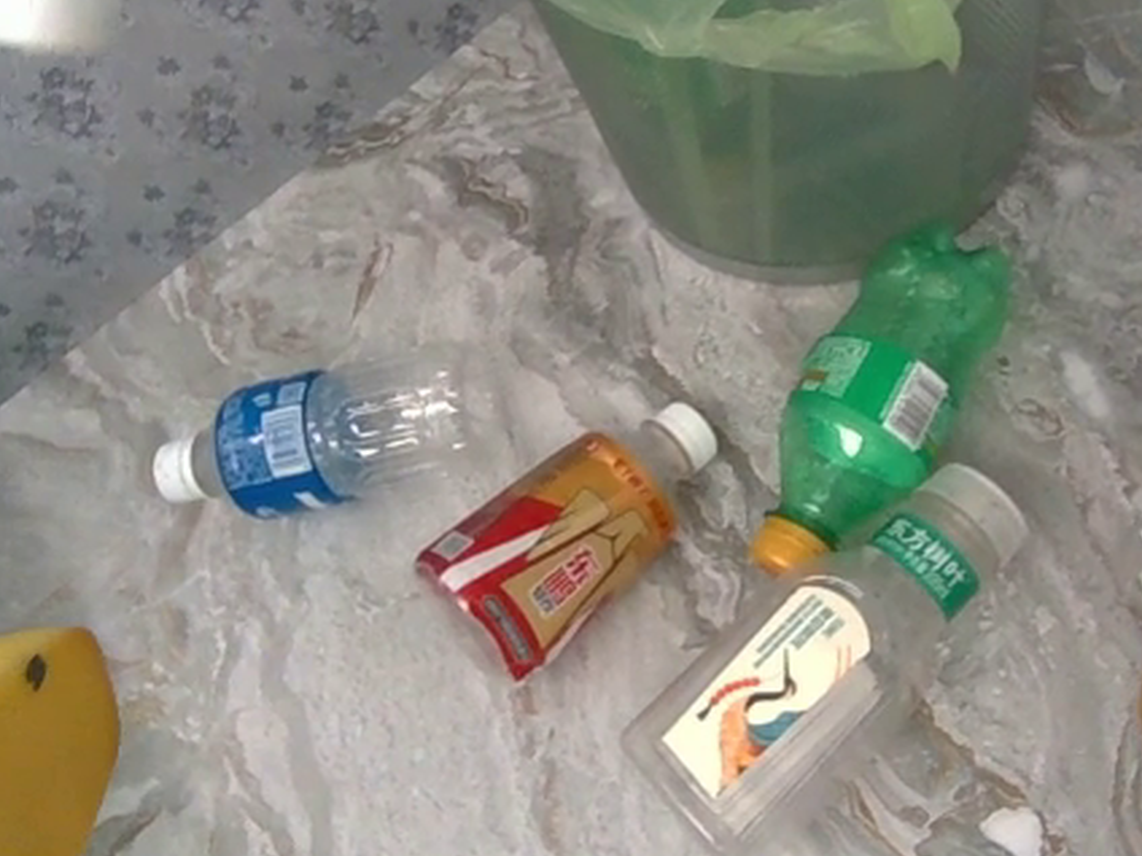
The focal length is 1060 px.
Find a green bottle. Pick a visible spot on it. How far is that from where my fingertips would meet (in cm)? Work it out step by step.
Where the fingertips would meet: at (629, 671), depth ≈ 9.3 cm
Green bottle: at (868, 413), depth ≈ 39.7 cm
Forward = object depth - fingertip depth = 39.7 - 9.3 = 30.4 cm
Right of the fingertips ≈ 9.4 cm
Down from the fingertips ≈ 1.8 cm
Total distance = √(forward² + right² + down²) = √(30.4² + 9.4² + 1.8²) = 31.9 cm
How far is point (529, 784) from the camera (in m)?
0.41
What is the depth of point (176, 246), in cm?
70.6
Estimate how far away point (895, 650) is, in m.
0.35
